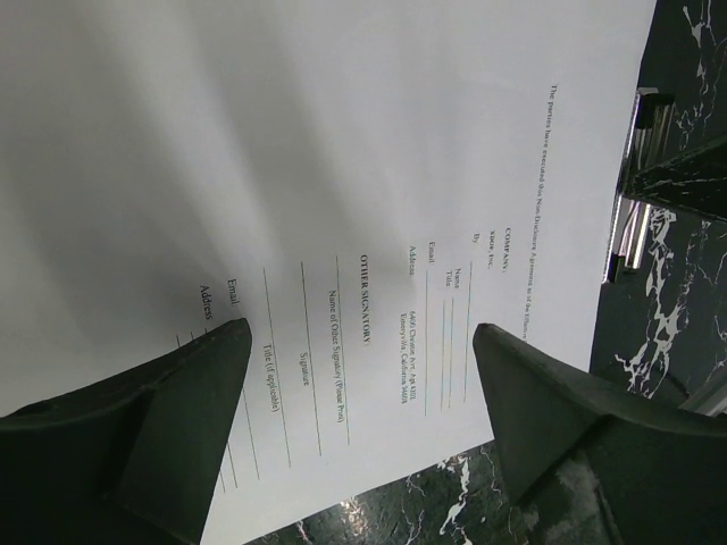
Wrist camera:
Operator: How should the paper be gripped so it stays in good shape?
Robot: Gently by the edge, without creasing it.
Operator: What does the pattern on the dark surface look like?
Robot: It has irregular white veins running through it, like marble.
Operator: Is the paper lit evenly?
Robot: No, soft shadows fall across parts of it, leaving some areas darker than others.
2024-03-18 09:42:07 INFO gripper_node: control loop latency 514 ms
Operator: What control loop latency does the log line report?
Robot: 514 ms
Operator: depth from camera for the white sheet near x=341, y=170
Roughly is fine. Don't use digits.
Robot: fifteen centimetres
